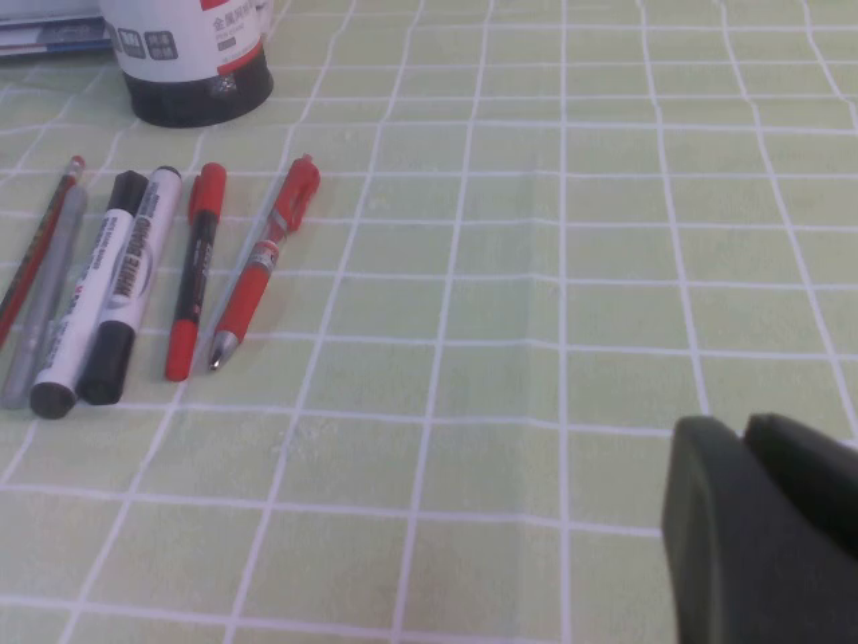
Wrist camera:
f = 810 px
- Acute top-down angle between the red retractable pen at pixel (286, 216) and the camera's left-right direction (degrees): 82°
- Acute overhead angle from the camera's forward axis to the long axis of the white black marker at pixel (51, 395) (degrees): 1°
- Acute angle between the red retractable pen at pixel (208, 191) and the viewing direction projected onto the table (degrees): 1°
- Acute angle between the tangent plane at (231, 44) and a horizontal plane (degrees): 89°
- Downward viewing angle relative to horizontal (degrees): 43°
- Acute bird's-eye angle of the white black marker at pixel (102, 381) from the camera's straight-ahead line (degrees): 2°
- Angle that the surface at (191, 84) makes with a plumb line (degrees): 3°
